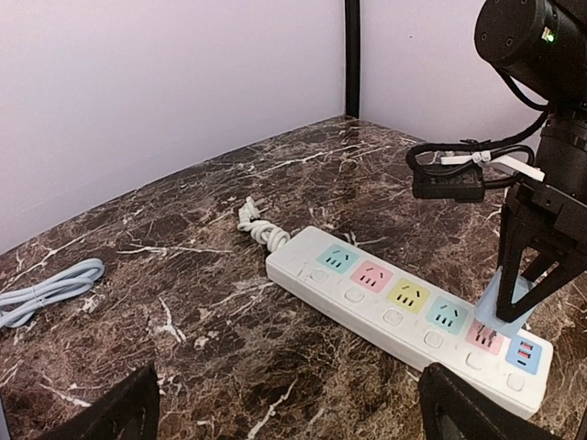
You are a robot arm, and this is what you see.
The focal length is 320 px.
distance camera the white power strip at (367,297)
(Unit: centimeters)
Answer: Roughly 27.6 centimeters.
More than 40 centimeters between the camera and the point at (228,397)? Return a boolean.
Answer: False
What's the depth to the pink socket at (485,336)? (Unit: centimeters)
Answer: Roughly 22.4 centimeters.
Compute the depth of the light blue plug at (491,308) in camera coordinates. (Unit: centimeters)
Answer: Roughly 19.8 centimeters.
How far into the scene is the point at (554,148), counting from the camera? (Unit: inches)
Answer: Roughly 5.9 inches.
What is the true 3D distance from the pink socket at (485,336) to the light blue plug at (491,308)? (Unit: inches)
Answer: Roughly 1.8 inches.
